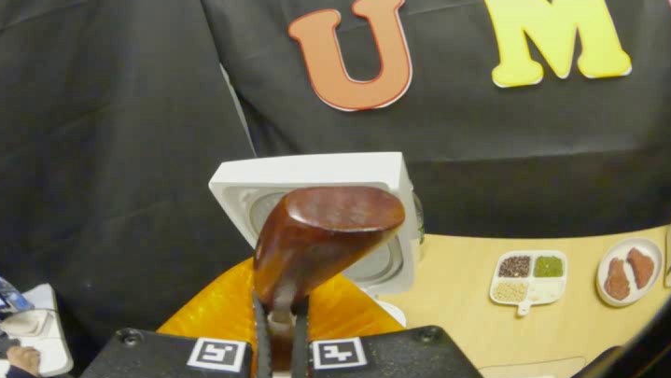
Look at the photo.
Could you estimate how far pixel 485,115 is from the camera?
I'd estimate 614 millimeters.
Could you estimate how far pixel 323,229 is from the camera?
I'd estimate 67 millimeters.
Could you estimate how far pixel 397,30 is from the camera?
I'd estimate 596 millimeters.
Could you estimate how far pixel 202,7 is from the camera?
I'd estimate 700 millimeters.
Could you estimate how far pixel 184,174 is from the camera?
I'd estimate 803 millimeters.
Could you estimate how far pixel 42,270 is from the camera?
I'd estimate 564 millimeters.
